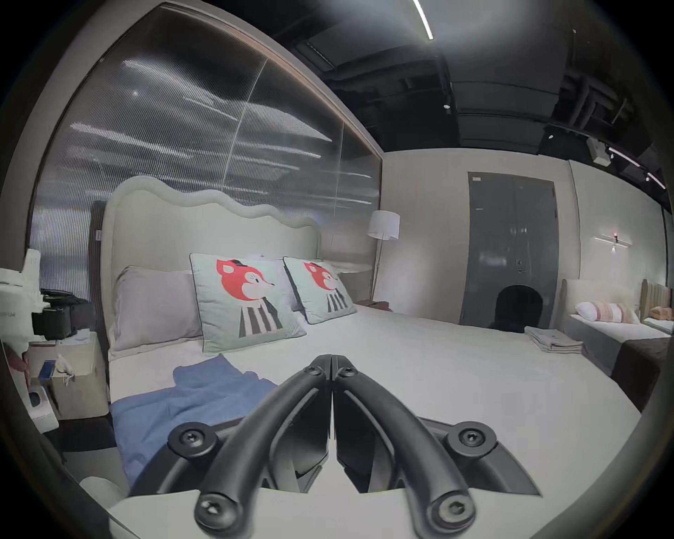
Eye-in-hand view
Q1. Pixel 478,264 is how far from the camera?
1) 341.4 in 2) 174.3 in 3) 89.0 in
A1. 3) 89.0 in

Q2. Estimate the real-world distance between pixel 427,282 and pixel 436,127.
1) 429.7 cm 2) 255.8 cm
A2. 2) 255.8 cm

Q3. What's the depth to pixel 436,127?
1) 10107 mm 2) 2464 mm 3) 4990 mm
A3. 2) 2464 mm

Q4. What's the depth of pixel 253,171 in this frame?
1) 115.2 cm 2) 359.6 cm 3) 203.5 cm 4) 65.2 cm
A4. 1) 115.2 cm

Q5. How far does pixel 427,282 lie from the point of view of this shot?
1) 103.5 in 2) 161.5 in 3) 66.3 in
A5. 1) 103.5 in

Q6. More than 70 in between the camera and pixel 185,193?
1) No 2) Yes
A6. 1) No

